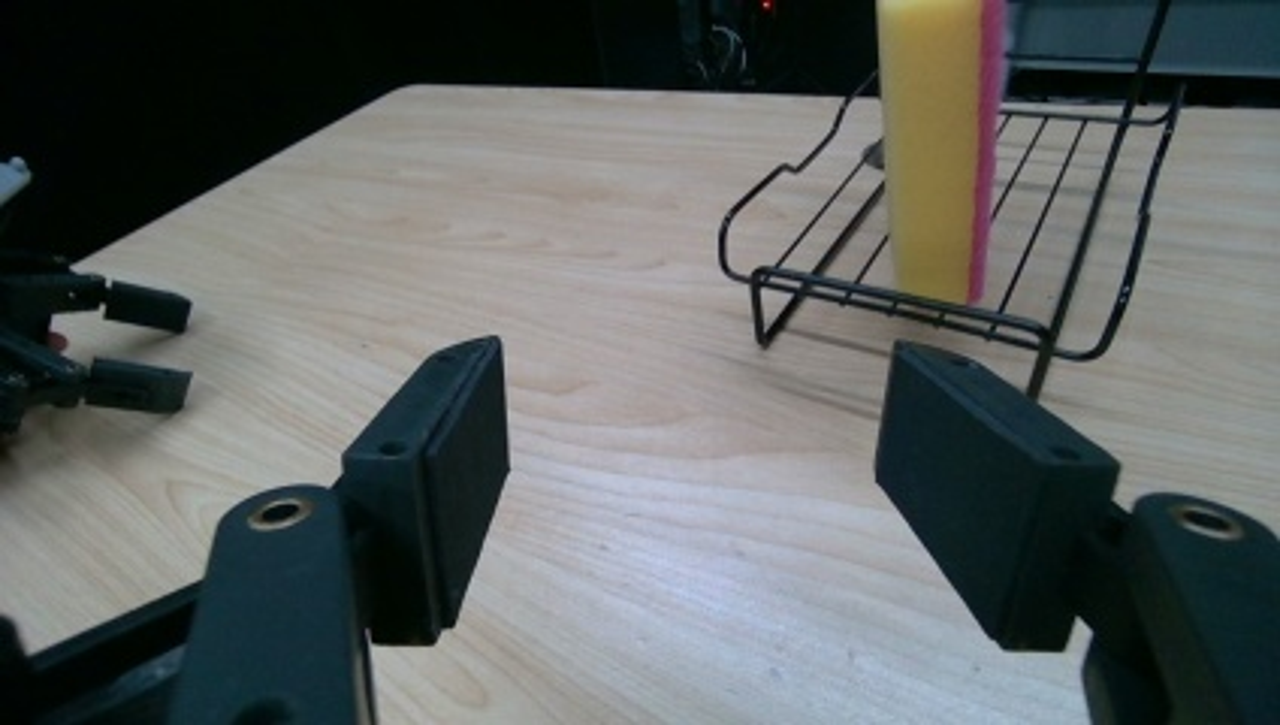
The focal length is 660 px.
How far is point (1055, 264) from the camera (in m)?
0.303
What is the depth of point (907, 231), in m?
0.224
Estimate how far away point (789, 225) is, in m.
0.369
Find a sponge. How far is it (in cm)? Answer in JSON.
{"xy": [940, 34], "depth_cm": 18.3}
